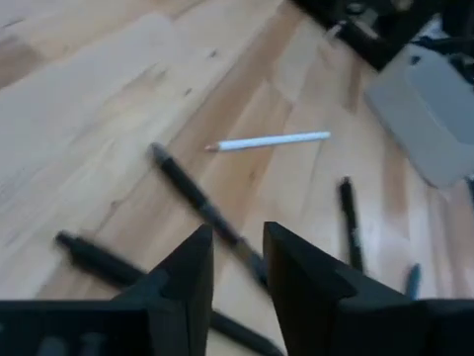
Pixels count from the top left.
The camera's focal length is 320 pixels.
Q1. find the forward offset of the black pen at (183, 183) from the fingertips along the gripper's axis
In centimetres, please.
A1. 10.4 cm from the fingertips.

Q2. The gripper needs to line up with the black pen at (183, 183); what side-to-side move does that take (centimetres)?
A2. Something like 2.7 cm to the left.

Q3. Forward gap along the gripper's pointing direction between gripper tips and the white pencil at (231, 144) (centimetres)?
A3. It's 16.1 cm.

